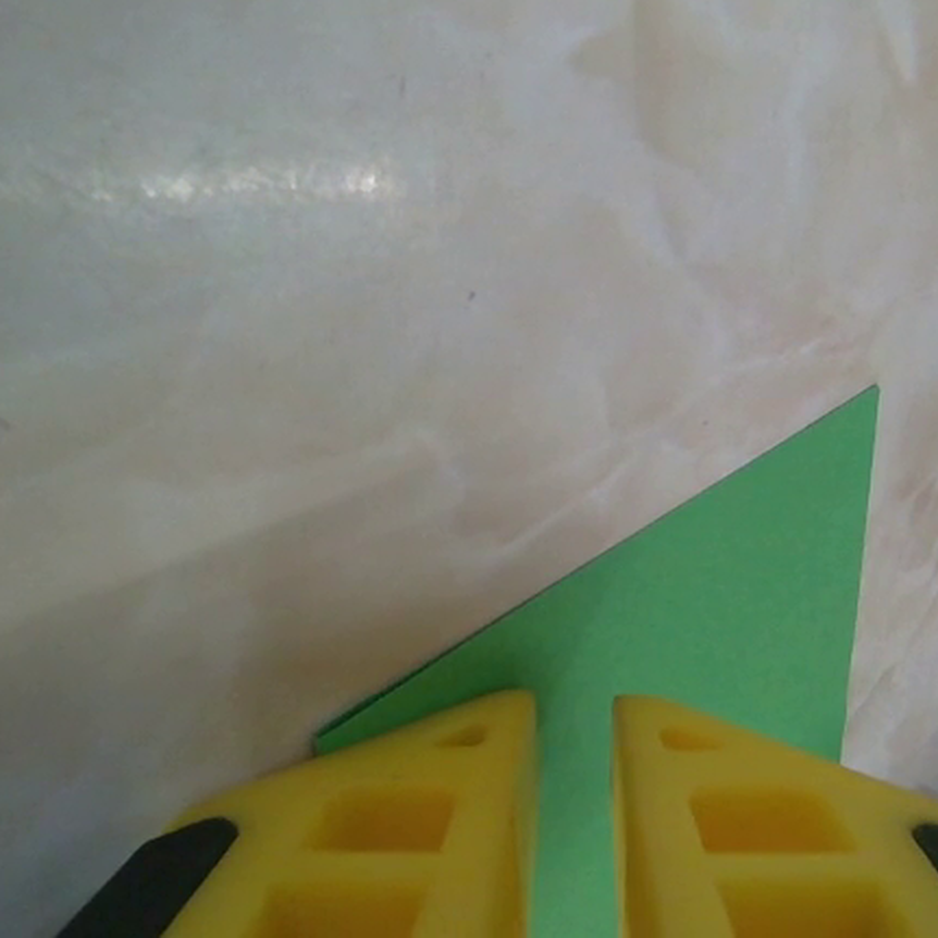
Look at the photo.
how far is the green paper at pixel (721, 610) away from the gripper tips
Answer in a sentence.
It measures 0.032 metres.
